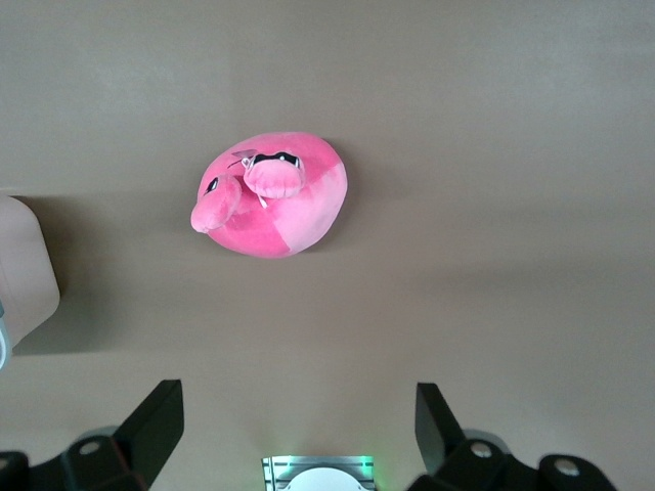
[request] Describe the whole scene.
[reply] A round pink plush toy rests on a plain, light grayish surface. Part of a pale, rounded object shows at the left edge. Black gripper parts and a device with a greenish glow are visible along the bottom.
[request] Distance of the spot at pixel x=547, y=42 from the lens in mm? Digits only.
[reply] 489
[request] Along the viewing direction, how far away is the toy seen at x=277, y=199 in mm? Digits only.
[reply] 400
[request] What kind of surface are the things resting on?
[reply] A plain, light grayish-beige surface
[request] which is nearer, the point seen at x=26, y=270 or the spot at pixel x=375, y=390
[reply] point seen at x=26, y=270
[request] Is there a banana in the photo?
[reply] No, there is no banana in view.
